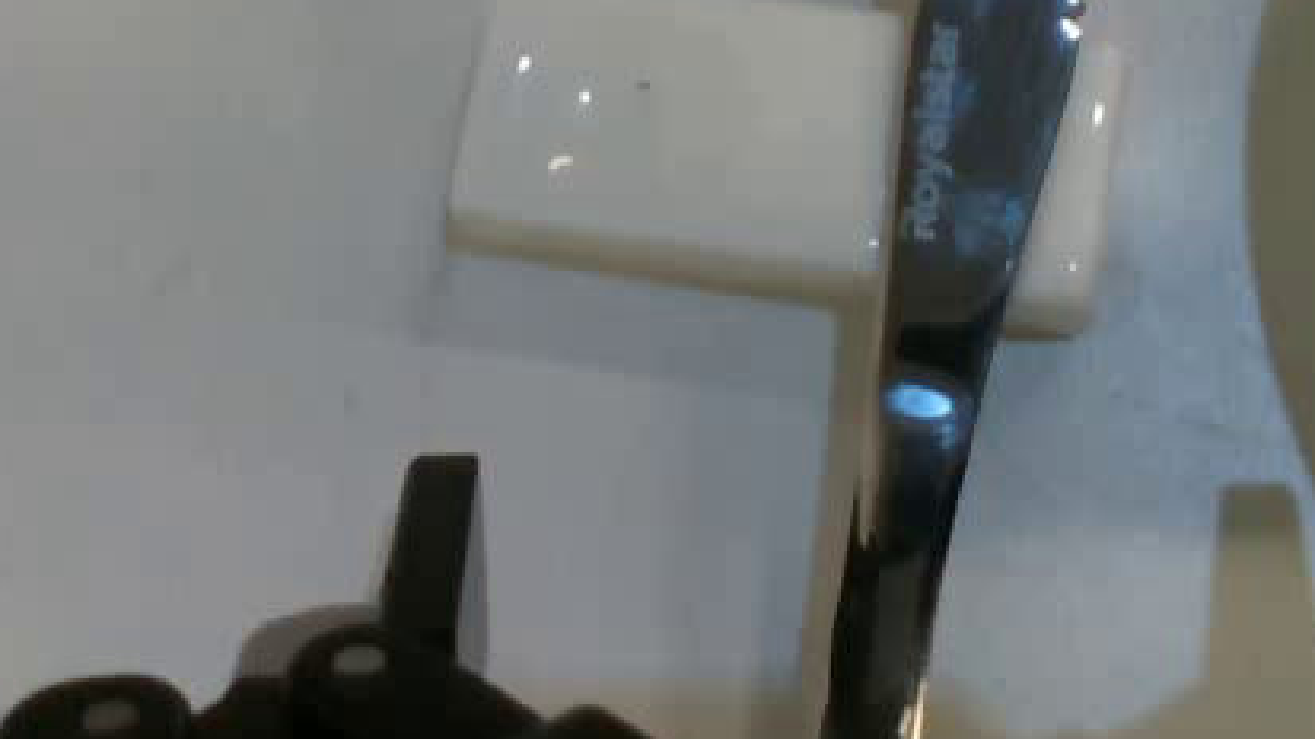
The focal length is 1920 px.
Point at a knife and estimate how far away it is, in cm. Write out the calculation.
Pixel: (1001, 93)
Endpoints: (906, 103), (1058, 125)
Apparent size = √((1058 − 906)² + (125 − 103)²) = 154 px
Actual size ≈ 1.6 cm
Distance from the camera = focal length × actual size ÷ apparent size = 1920 × 1.6 ÷ 154 = 19.9 cm
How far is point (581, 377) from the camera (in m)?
0.230
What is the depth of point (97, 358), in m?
0.241
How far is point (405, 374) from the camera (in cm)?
23.4
